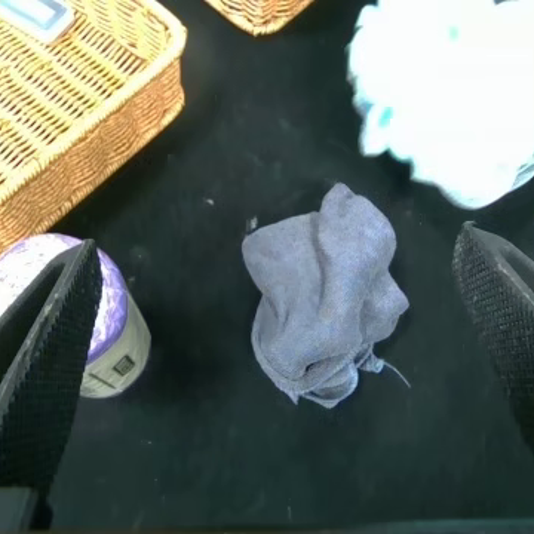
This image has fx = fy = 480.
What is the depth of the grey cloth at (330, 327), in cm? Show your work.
Physical span ≈ 11.7 cm
Edge pixels: (309, 213), (344, 397)
Span in pixels = √((344 − 309)² + (397 − 213)²) = 187 px
Depth = focal length × physical span ÷ span in pixels = 480 × 11.7 ÷ 187 = 30.0 cm
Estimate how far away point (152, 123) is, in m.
0.346
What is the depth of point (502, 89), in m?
0.235
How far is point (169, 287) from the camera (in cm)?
32.1
